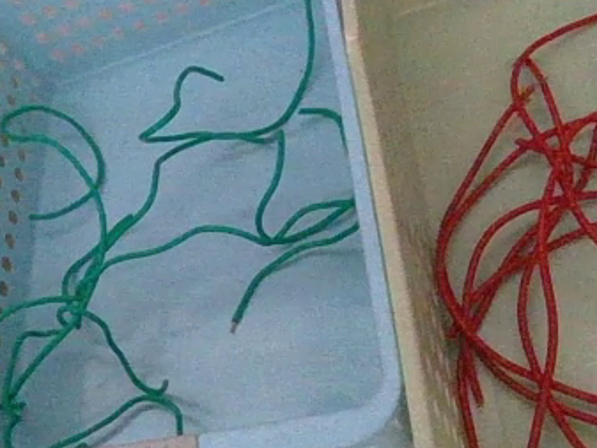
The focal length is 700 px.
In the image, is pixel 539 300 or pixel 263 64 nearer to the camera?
pixel 539 300

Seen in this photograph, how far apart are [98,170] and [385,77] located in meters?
0.18

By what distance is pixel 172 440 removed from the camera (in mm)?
216

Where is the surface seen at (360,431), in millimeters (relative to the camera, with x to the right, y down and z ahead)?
(17, 59, 202)

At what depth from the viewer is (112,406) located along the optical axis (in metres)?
0.32

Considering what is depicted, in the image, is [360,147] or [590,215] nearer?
[360,147]

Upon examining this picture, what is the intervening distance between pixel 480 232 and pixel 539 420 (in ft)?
0.29

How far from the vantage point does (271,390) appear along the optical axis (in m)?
0.30

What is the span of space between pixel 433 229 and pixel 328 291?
0.05 meters

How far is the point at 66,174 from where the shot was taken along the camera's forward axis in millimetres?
404

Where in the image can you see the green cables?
(162, 250)

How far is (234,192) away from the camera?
0.36m

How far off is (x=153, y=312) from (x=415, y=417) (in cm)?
17.5

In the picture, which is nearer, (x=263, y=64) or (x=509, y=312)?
(x=509, y=312)

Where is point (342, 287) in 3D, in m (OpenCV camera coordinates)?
(0.019, 0.029, 0.316)

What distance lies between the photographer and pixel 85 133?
41.2 centimetres

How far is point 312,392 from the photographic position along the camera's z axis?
29.6 centimetres

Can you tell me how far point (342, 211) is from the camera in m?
0.33
